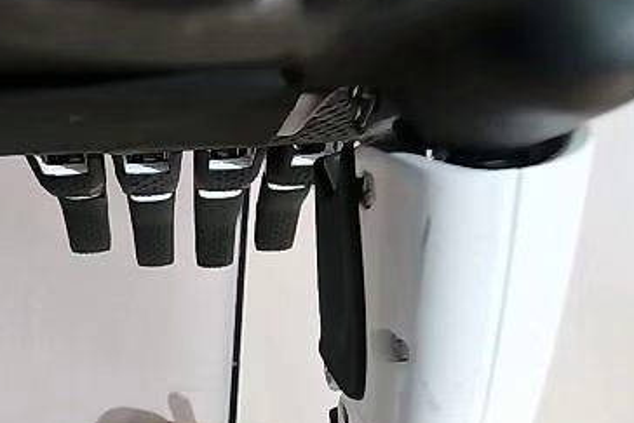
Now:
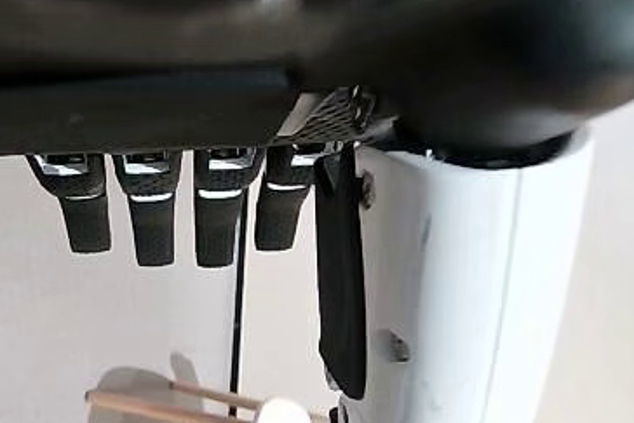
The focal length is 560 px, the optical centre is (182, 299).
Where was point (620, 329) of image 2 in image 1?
[620, 377]
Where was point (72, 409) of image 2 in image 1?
out of view
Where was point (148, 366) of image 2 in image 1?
[146, 406]
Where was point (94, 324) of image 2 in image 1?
[93, 366]
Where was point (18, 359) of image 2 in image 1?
[15, 402]
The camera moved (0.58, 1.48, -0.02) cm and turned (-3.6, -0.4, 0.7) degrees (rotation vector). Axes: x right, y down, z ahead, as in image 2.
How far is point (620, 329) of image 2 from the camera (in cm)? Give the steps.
In image 1: (620, 377)
Lens distortion: small
Corrected for the turn = (620, 377) rotated by (3.6, 0.4, -0.7) degrees = (624, 336)
Disparity in y = 336 − 329 = 7 px, too small to triangulate
Estimated depth ≈ 121.8 cm
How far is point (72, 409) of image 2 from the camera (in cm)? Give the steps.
In image 1: out of view, so can't triangulate
Estimated depth ≈ 105.0 cm
